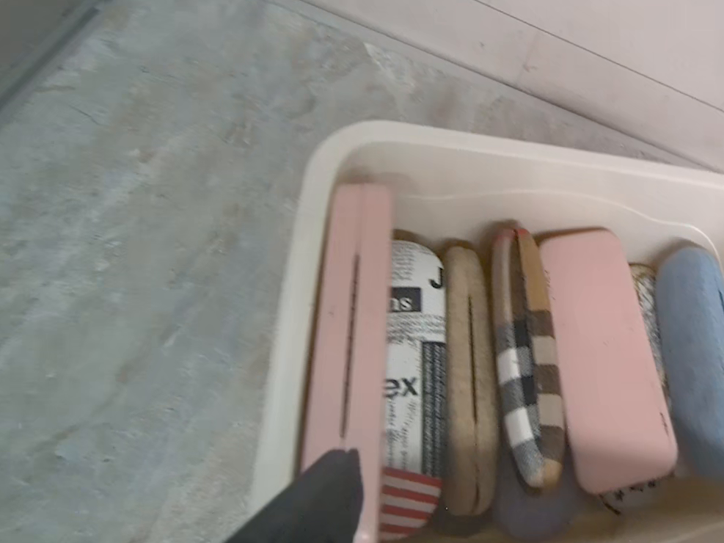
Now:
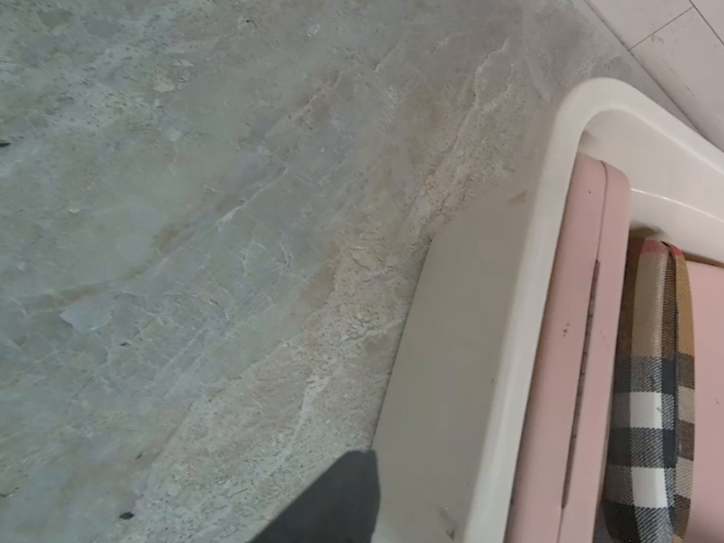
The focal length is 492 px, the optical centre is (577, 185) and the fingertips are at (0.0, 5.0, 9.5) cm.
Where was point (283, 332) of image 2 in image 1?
[232, 416]
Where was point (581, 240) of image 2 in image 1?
[339, 244]
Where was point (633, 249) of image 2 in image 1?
[488, 244]
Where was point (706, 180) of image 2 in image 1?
[539, 167]
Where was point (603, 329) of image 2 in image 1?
[368, 302]
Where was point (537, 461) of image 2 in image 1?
[313, 411]
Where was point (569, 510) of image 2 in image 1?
[349, 439]
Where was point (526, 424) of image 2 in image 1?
[306, 389]
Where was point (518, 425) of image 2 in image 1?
[295, 392]
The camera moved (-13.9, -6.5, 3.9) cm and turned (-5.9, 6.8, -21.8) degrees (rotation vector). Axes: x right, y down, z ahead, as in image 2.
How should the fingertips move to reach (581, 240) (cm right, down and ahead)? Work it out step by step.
In image 1: (339, 244)
Lens distortion: small
Without the rotation = (339, 244) rotated by (5.9, -6.8, 21.8) degrees = (267, 86)
Shift in x = 267 - 581 = -314 px
Pixels from centre = 267 - 577 = -310 px
Depth = (focal length * move right - pixels from centre * move ahead) / shift = (492 * (-13.9) - (-310) * 3.9) / (-314) = (-6838.8 - (-1209)) / (-314) = -5629.8 / (-314) = 17.9 cm
Right of the camera = (x - centre x) * depth / focal length = (581 - 577) * 17.9 / 492 = 0.1 cm
Down from the camera = (y - centre y) * depth / focal length = (240 - 185) * 17.9 / 492 = 2.0 cm
Offset = (right, down, depth) - fingertips = (0.1, 2.0, 17.9) - (0.0, 5.0, 9.5) = (0.1, -3.0, 8.4) cm
Would closing now pinch that exact spot? no
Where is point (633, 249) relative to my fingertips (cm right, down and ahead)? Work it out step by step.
In image 1: (488, 244)
Lens distortion: small
Without the rotation = (488, 244) rotated by (5.9, -6.8, 21.8) degrees = (421, 146)
Shift in x = 421 - 633 = -212 px
Pixels from centre = 421 - 577 = -156 px
Depth = (focal length * move right - pixels from centre * move ahead) / shift = (492 * (-13.9) - (-156) * 3.9) / (-212) = (-6838.8 - (-608.4)) / (-212) = -6230.4 / (-212) = 29.4 cm
Right of the camera ~ 3.3 cm
Down from the camera ~ 3.6 cm
Offset = (right, down, depth) - fingertips = (3.3, 3.6, 29.4) - (0.0, 5.0, 9.5) = (3.3, -1.4, 19.9) cm
Would closing now pinch that exact spot? no
